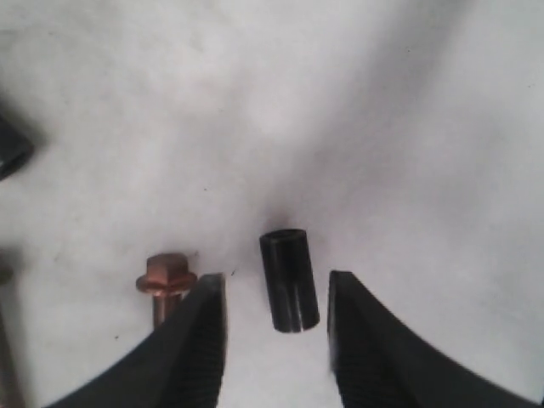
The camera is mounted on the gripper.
what is distance of the black sleeve to the camera
(Unit: cm)
approx. 14.0 centimeters

what is distance of the copper bolt to the camera
(Unit: cm)
approx. 13.3 centimeters

Verify: width of the black sleeve > 3.9 centimeters? Yes or no?
no

What's the biggest dimension of the black sleeve (cm)?
approx. 3.5 centimeters

